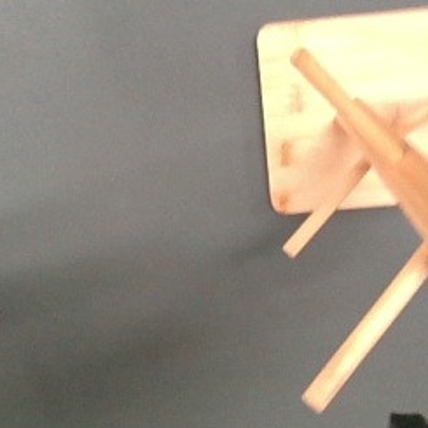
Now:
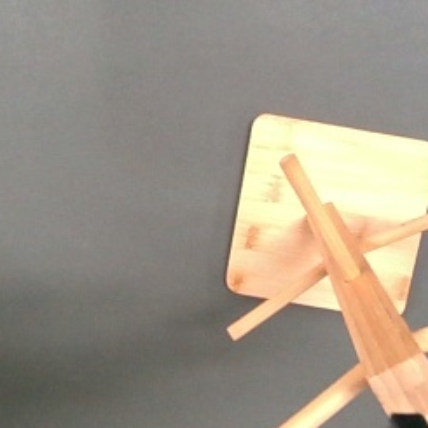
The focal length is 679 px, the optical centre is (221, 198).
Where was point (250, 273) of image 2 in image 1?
[293, 189]
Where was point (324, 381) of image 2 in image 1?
[392, 271]
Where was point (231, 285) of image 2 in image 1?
[277, 207]
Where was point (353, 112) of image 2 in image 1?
out of view
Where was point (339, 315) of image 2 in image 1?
[392, 206]
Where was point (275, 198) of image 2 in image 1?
[299, 107]
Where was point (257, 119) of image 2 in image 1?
[260, 32]
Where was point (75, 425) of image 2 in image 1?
[163, 379]
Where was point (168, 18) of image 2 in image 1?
out of view
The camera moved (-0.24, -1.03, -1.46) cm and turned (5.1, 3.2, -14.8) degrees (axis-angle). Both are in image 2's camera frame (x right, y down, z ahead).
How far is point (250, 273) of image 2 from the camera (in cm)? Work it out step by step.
Same point in image 1: (293, 189)
Lens distortion: small
Corrected for the turn = (293, 189) rotated by (-5.1, -3.2, 14.8) degrees = (248, 263)
Disparity in y = 263 - 273 = -10 px
Pixels from centre = 263 - 198 = 65 px
Depth = (focal length · move down - pixels from centre · move ahead) / disparity = (679 · (-1.03) - 65 · (-1.46)) / (-10) = (-699.37 - (-94.9)) / (-10) = -604.47 / (-10) = 60.4 cm
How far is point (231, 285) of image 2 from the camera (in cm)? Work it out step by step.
Same point in image 1: (277, 207)
Lens distortion: small
Corrected for the turn = (277, 207) rotated by (-5.1, -3.2, 14.8) degrees = (228, 276)
Disparity in y = 276 - 285 = -9 px, too small to triangulate
Depth ≈ 60.6 cm
